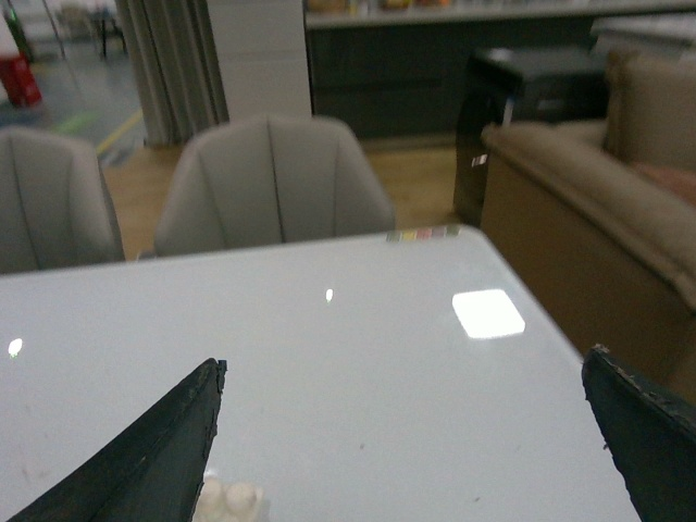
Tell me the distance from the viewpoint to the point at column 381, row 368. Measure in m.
0.563

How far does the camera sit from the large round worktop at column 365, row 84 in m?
can't see any large round worktop

